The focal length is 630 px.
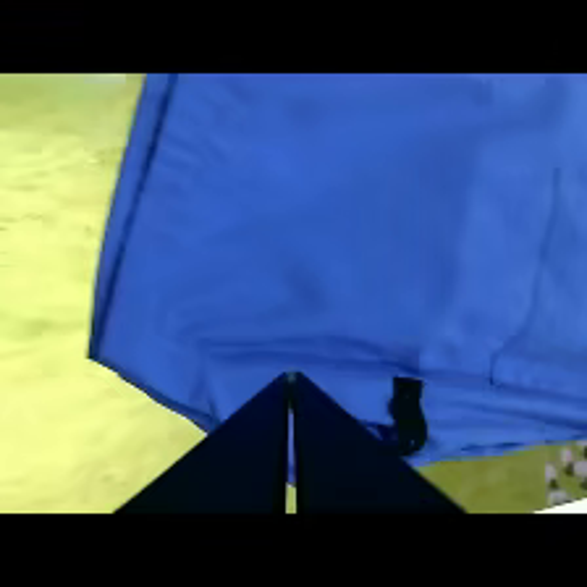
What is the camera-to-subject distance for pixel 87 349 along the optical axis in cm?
26.5

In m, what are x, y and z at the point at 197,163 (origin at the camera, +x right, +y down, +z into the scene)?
(-0.033, -0.062, 0.277)

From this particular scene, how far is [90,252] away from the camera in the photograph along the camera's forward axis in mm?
262

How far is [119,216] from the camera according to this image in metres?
0.265

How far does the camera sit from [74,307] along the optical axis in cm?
26.1

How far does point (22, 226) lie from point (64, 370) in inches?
2.40

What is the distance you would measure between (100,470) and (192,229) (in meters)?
0.112

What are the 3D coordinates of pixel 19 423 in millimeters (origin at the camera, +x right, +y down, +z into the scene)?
(-103, 48, 255)

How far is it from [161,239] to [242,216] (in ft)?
0.128

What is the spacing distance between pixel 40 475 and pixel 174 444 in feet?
0.189

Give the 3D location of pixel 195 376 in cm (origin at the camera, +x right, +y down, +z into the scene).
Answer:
(-3.5, 3.3, 28.4)

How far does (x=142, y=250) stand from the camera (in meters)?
0.271

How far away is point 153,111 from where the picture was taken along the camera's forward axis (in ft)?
0.880

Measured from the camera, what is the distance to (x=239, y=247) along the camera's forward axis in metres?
0.288

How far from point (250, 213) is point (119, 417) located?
108 millimetres

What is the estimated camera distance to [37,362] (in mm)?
257

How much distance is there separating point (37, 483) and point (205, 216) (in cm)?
13.3

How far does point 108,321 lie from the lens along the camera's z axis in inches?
10.53
